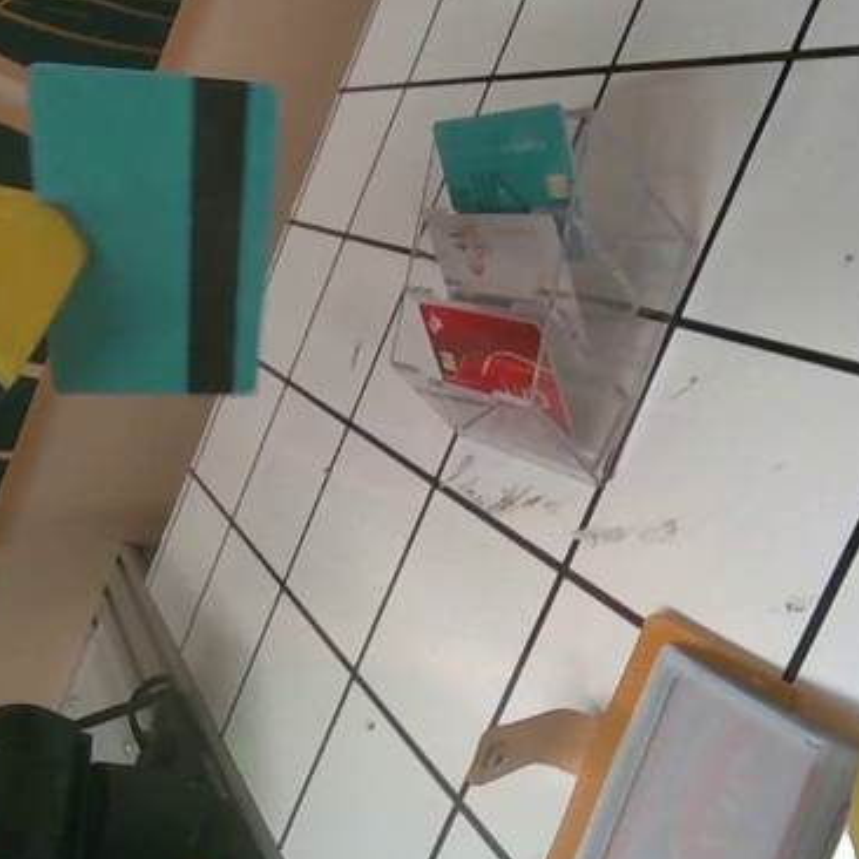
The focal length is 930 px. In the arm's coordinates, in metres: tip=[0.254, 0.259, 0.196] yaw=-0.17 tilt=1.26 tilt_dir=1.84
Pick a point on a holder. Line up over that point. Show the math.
Holder: at (604, 294)
Where the gripper would land: right of the picture
Offset right in the picture ~ -0.076 m
Offset up in the picture ~ 0.200 m
Picture right, in the arm's axes = (cos(yaw), sin(yaw)) = (cos(-0.17), sin(-0.17)) = (0.986, -0.169)
Picture up, in the arm's axes = (-sin(yaw), cos(yaw)) = (0.169, 0.986)
Move = offset right * picture right + offset up * picture up = -0.076 * (0.986, -0.169) + 0.200 * (0.169, 0.986) = (-0.041, 0.210) m
Goal = tip + move = (0.254, 0.259) + (-0.041, 0.210) = (0.213, 0.469) m
Distance to move = sqrt((-0.041)**2 + 0.210**2) = 0.214 m
Lined up before the move (within 0.02 m)? 0.214 >= 0.02, so no
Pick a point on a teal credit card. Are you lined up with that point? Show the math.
Teal credit card: at (510, 160)
Where the gripper would land: right of the picture
Offset right in the picture ~ -0.084 m
Offset up in the picture ~ 0.257 m
Picture right, in the arm's axes = (cos(yaw), sin(yaw)) = (cos(-0.17), sin(-0.17)) = (0.986, -0.169)
Picture up, in the arm's axes = (-sin(yaw), cos(yaw)) = (0.169, 0.986)
Move = offset right * picture right + offset up * picture up = -0.084 * (0.986, -0.169) + 0.257 * (0.169, 0.986) = (-0.039, 0.268) m
Goal = tip + move = (0.254, 0.259) + (-0.039, 0.268) = (0.215, 0.527) m
Distance to move = sqrt((-0.039)**2 + 0.268**2) = 0.271 m
Lined up (within 0.02 m)? 0.271 >= 0.02, so no
